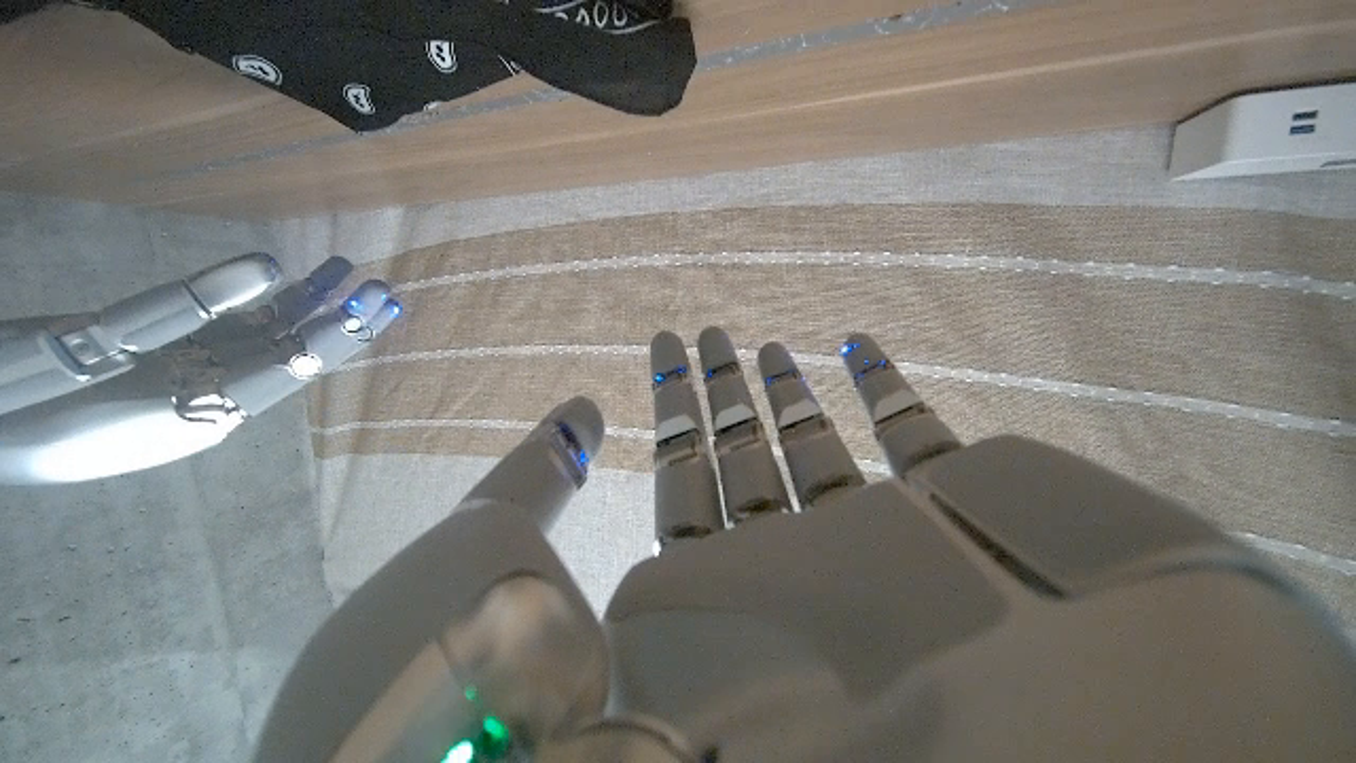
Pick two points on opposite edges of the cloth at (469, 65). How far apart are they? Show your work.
Physical size ≈ 25.4 cm
Edges: (221, 65), (693, 65)
Size in the image = 693 − 221 = 472 px
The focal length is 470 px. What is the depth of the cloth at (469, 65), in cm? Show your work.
Depth = focal length × physical size / size in the image = 470 × 25.4 / 472 = 25.3 cm
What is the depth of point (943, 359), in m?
0.508
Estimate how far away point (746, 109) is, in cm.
37.8
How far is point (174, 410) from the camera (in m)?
0.232
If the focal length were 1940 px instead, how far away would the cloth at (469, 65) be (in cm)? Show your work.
Depth = focal length × physical size / size in the image = 1940 × 25.4 / 472 = 104.4 cm
